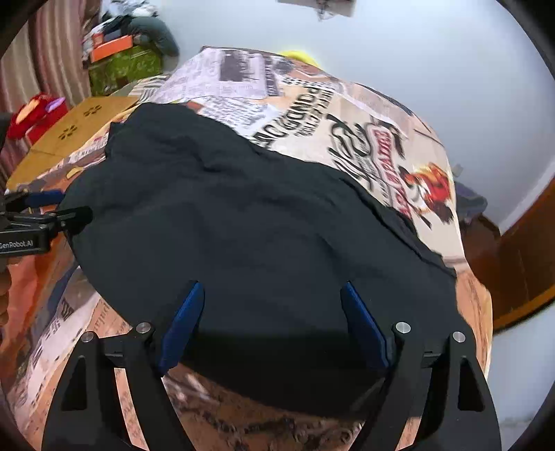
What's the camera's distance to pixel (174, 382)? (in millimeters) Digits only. 118
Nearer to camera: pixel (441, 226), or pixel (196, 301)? pixel (196, 301)
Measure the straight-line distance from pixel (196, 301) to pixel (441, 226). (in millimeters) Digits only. 420
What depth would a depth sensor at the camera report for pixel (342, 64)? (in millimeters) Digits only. 918
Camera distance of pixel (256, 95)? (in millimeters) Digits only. 426
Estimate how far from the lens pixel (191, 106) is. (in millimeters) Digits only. 372
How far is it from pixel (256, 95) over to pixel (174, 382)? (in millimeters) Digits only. 527
